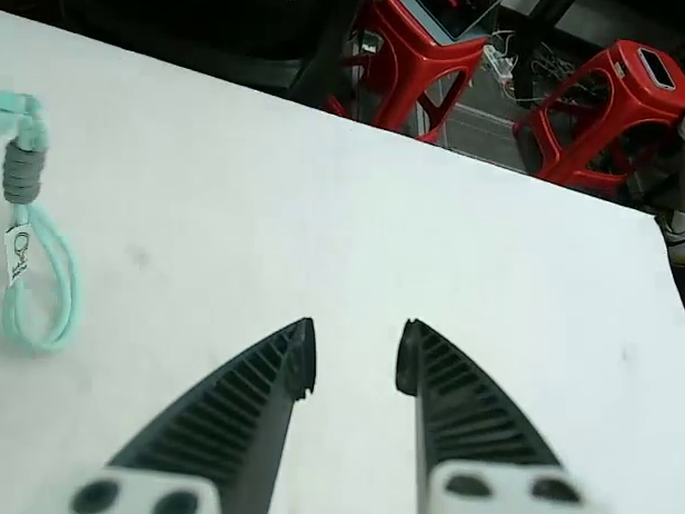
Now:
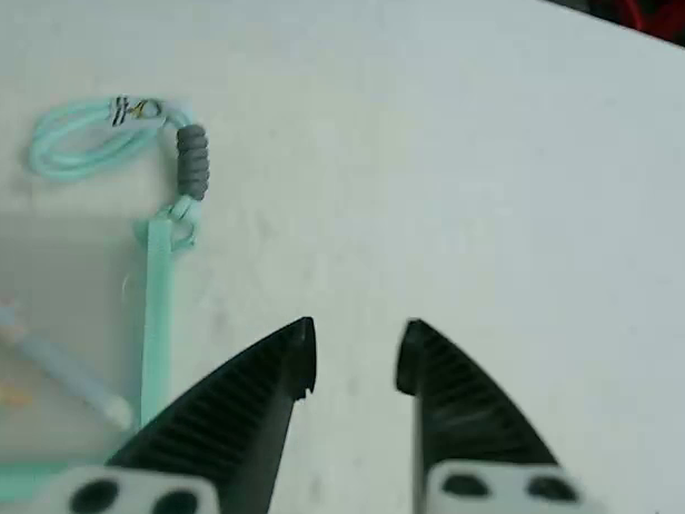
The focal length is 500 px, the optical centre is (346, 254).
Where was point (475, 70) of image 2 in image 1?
[412, 213]
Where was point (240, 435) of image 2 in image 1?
on the gripper
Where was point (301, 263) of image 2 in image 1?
hidden
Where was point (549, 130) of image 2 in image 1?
[477, 263]
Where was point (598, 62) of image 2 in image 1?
[516, 205]
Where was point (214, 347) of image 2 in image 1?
hidden
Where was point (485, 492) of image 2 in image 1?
on the gripper
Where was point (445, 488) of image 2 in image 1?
on the gripper
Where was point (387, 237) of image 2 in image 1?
[336, 361]
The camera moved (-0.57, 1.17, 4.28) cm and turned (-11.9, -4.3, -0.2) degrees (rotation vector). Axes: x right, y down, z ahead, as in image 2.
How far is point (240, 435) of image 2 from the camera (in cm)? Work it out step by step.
Match in image 1: it moves with the camera, so can't triangulate
Depth: about 9.1 cm
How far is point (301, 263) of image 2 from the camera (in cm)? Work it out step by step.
Match in image 1: hidden, so can't triangulate
Depth: about 29.0 cm
